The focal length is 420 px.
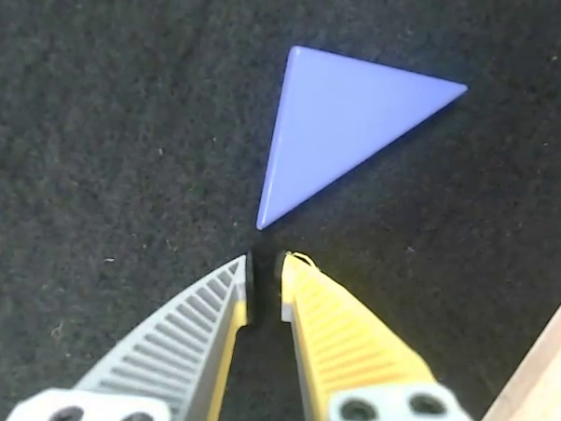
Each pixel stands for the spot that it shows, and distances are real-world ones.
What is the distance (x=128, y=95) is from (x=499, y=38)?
103 millimetres

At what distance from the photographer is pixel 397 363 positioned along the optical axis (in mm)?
85

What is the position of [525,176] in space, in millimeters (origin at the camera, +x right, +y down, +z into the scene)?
(72, -10, 127)

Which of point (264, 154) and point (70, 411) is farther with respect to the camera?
point (264, 154)

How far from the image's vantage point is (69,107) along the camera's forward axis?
112mm

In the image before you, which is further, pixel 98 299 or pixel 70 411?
pixel 98 299

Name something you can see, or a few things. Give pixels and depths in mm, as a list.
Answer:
- flat violet triangle [344,128]: 113 mm

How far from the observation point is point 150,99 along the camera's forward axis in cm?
11.3

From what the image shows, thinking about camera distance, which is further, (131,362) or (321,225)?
(321,225)

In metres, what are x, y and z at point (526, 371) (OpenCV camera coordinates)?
(0.078, 0.051, 0.136)

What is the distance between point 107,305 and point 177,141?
0.052 m

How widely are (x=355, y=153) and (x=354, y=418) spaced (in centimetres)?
6.7

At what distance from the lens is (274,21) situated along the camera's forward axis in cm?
11.3

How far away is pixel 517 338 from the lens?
136 millimetres

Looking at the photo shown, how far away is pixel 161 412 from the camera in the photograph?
0.231 ft

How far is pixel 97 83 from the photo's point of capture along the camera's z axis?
11.1cm

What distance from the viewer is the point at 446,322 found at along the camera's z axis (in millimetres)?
133

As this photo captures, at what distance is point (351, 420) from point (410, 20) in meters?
0.100
